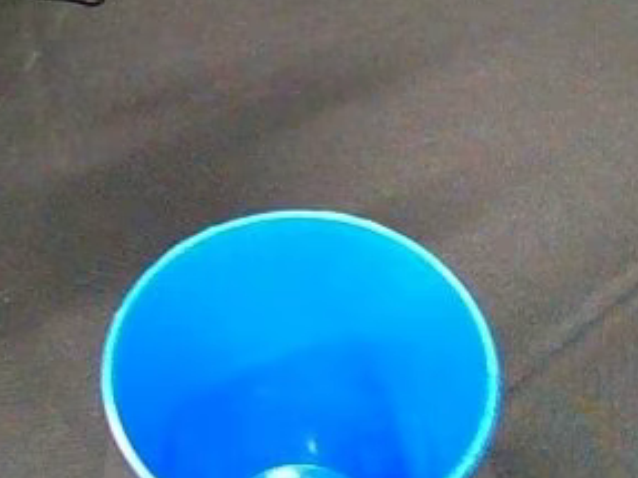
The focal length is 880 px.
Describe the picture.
A bright blue cup, seen from above and cut off by the bottom edge, is on a brownish-grey surface.
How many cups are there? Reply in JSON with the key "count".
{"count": 1}
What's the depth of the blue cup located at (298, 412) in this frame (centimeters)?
about 19.4 centimetres
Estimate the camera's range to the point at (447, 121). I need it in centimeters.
about 30.9 centimetres
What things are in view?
A cup on a fabric-like surface, and part of a dark, thin object at the top left edge.
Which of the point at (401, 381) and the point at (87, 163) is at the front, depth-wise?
the point at (401, 381)
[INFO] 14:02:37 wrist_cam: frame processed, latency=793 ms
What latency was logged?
793 ms
